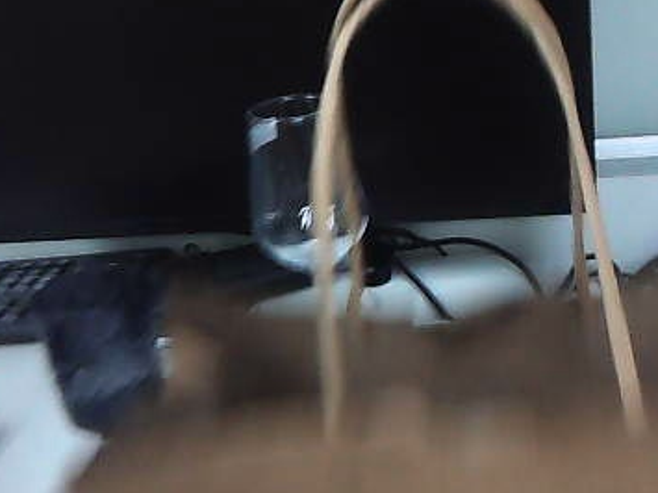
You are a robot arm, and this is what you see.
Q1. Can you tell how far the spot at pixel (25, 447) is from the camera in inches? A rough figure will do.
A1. 26

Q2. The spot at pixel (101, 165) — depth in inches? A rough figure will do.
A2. 29

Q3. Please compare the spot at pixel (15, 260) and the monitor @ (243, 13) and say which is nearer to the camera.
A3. monitor @ (243, 13)

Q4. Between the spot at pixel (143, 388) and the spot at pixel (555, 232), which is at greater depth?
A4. spot at pixel (555, 232)

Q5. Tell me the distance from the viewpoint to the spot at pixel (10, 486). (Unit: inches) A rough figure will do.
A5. 24

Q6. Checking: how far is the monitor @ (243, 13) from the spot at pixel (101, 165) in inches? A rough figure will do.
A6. 7

